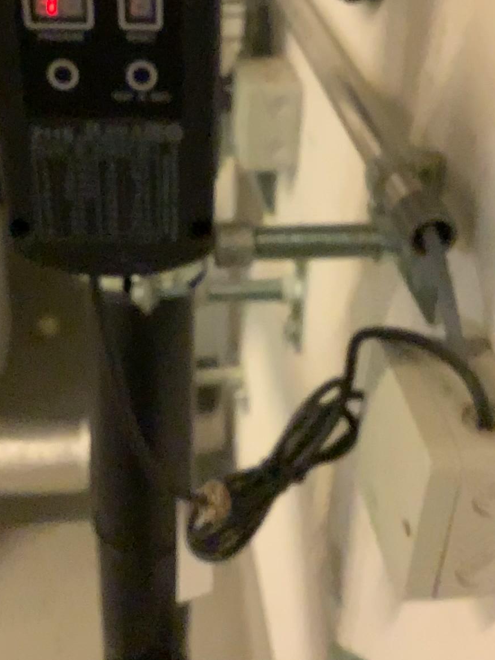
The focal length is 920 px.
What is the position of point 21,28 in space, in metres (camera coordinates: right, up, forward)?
(-0.07, 0.09, 0.26)

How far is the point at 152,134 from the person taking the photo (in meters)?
0.29

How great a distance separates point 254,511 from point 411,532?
0.11 meters

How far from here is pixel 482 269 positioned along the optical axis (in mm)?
411

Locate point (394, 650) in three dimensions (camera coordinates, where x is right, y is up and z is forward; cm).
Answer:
(9, -19, 58)

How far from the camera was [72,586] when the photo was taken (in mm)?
1278

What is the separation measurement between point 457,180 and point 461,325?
67mm

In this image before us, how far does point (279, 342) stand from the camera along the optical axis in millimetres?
956

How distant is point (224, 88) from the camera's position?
11.8 inches

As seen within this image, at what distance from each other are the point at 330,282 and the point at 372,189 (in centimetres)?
21

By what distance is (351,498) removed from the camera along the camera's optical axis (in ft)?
2.18

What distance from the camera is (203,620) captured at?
48.9 inches

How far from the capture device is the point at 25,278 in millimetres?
1613

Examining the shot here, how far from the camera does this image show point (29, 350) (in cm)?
173

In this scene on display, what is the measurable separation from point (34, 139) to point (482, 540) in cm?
23

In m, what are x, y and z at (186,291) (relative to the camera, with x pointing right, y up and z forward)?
(-0.03, 0.02, 0.52)
